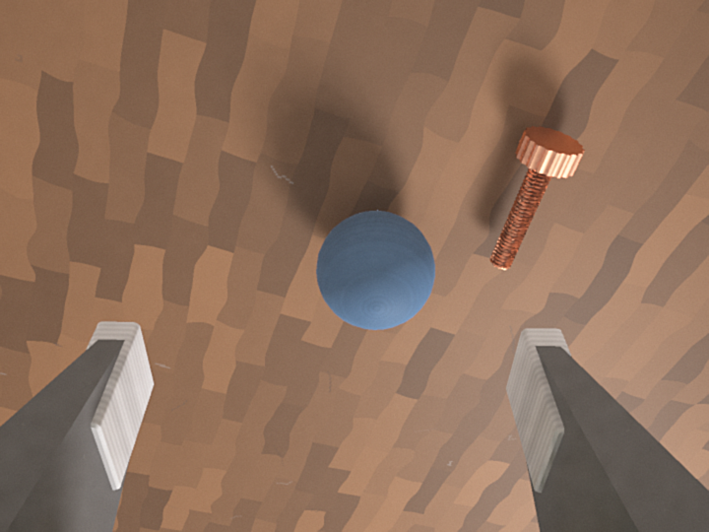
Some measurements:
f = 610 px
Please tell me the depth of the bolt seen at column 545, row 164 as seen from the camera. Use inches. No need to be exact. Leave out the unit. 7
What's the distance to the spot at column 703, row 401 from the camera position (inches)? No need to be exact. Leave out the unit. 11
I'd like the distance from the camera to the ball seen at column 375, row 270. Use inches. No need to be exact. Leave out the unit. 7
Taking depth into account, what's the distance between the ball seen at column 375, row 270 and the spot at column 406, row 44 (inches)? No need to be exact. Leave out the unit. 3
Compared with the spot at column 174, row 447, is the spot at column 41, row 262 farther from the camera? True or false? false
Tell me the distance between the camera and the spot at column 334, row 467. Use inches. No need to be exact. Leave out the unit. 12
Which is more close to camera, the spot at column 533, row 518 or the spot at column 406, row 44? spot at column 406, row 44
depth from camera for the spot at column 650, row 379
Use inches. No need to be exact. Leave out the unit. 10
